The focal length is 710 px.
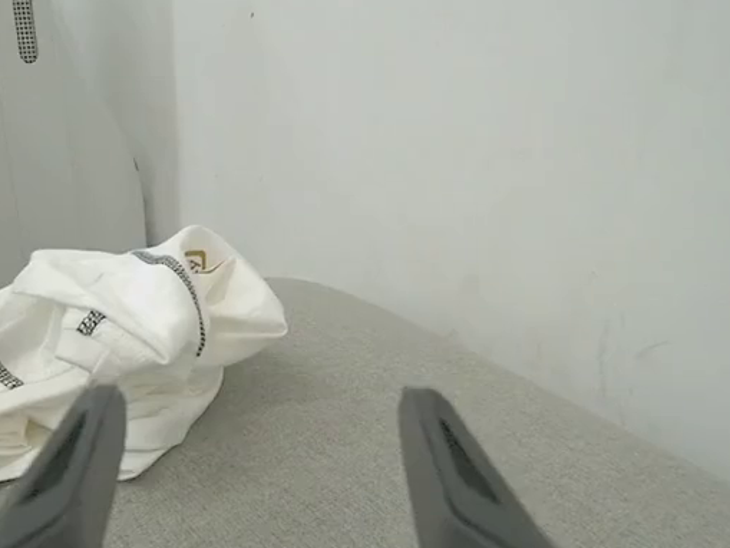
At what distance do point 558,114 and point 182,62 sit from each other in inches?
25.43

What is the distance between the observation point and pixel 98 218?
112.8 centimetres

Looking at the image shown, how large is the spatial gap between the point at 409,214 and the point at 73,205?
55.6cm

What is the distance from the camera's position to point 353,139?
828 mm

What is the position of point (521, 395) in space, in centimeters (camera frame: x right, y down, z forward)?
(10.6, 8.3, 49.3)

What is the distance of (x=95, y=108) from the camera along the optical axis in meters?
1.092

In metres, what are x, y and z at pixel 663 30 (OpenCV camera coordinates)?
(0.210, -0.171, 0.561)

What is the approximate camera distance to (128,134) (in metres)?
1.274

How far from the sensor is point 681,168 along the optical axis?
566 mm

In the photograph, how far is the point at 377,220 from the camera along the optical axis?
82.4 centimetres

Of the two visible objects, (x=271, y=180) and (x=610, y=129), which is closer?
(x=610, y=129)

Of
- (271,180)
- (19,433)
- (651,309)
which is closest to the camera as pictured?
(19,433)

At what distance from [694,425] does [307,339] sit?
31.8 centimetres

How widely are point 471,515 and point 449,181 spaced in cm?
66.3

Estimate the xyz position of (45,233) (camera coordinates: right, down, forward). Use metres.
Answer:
(-0.481, -0.066, 1.031)

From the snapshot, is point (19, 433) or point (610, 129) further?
point (610, 129)

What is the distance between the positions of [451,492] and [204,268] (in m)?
0.360

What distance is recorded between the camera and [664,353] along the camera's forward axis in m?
0.598

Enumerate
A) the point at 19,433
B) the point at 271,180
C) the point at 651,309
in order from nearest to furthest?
1. the point at 19,433
2. the point at 651,309
3. the point at 271,180

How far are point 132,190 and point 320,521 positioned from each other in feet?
3.187

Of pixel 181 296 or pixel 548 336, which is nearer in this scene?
pixel 181 296

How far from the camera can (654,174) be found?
0.581 metres

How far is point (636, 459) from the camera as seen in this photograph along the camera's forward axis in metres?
0.420
